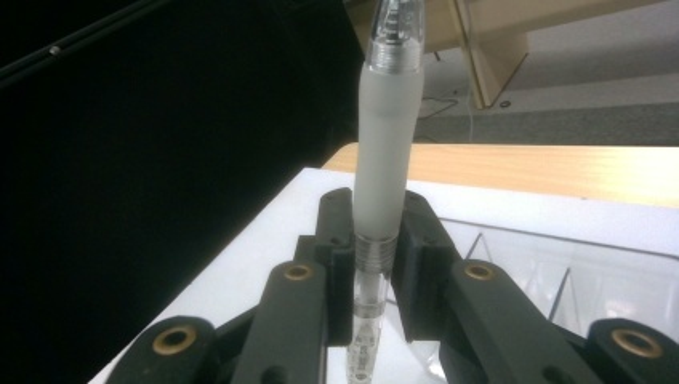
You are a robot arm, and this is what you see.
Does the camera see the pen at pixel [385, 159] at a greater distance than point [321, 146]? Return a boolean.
false
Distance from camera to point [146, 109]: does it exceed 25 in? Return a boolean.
true
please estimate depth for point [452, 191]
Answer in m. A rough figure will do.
Around 0.38 m.
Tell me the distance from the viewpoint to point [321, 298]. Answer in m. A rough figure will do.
About 0.06 m from the camera.
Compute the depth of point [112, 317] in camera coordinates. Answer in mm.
It's 980 mm away.
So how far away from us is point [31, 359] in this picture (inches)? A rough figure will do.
I'd say 35 in.
